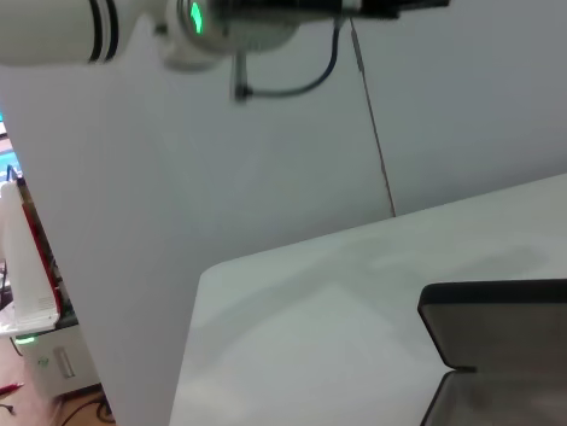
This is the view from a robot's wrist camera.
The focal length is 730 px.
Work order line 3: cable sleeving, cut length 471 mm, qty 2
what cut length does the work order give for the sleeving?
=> 471 mm
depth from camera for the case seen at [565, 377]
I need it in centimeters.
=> around 44.8 cm
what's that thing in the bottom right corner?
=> an open dark case
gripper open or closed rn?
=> can't tell, jaws aren't clearly in view
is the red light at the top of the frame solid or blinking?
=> The light at the top is green, not red.
